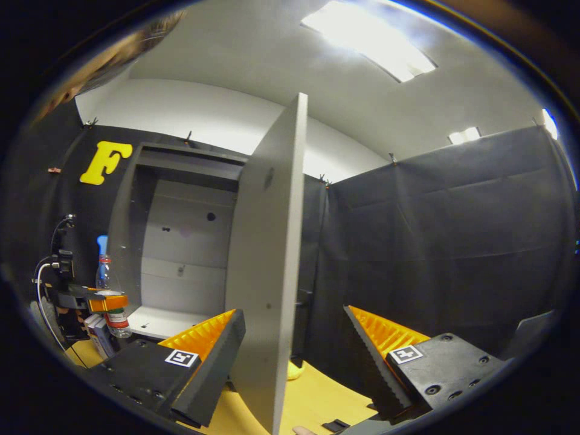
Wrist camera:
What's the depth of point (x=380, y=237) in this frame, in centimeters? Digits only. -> 95.6
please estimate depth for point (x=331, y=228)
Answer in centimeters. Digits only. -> 126.9
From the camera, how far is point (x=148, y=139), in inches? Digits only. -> 31.0
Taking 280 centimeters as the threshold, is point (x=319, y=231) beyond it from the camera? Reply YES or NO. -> NO
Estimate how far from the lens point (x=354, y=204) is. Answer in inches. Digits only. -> 46.2
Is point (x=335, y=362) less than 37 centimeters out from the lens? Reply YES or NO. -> NO
